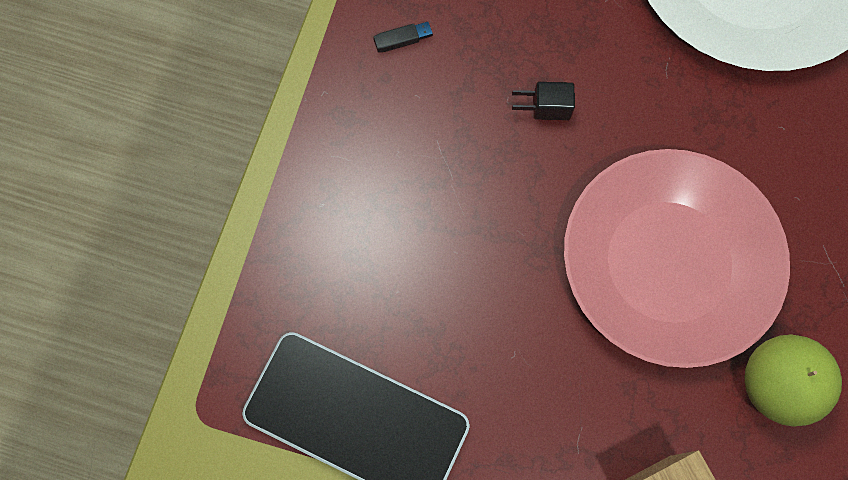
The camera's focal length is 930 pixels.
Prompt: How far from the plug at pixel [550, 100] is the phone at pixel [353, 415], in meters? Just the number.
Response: 0.285

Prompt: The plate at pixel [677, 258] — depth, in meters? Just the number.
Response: 0.719

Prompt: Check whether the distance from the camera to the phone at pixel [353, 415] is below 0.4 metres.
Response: Nope.

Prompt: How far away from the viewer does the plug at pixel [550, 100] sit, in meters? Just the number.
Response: 0.730

